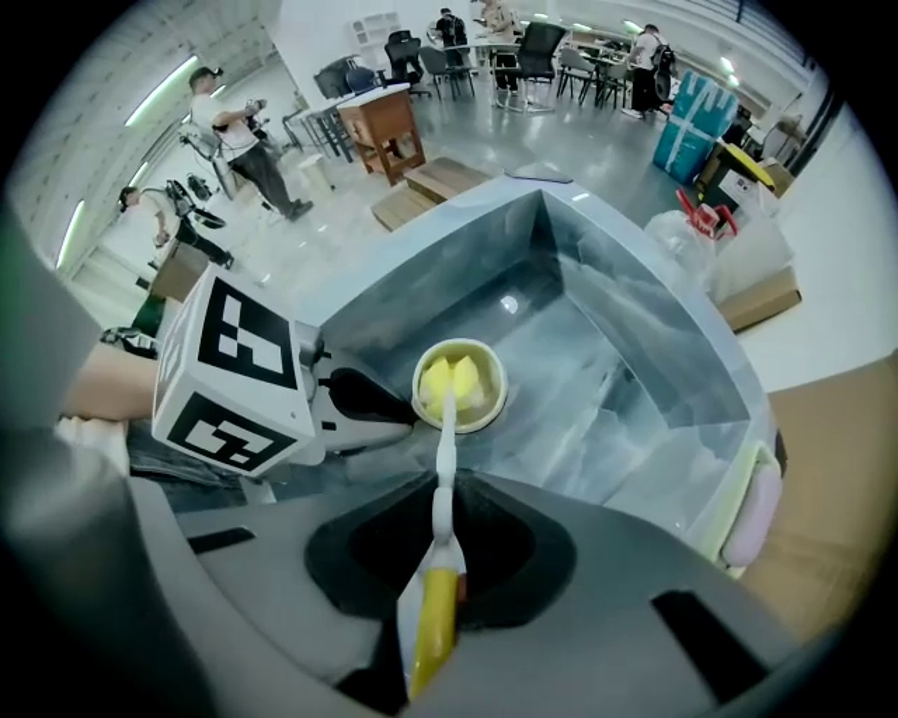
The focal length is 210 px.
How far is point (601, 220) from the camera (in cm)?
16.4
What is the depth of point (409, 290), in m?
0.22
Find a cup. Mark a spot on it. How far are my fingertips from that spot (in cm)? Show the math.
Where the fingertips would meet: pixel (435, 464), depth: about 10.7 cm
Cup: pixel (490, 404), depth: about 19.5 cm
Forward = object depth - fingertip depth = 19.5 - 10.7 = 8.8 cm
Right of the fingertips: about 4.7 cm
Down from the fingertips: about -1.5 cm
Total distance = sqrt(forward^2 + right^2 + down^2) = sqrt(8.8^2 + 4.7^2 + (-1.5)^2) = 10.1 cm
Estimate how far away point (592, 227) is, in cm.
17.1
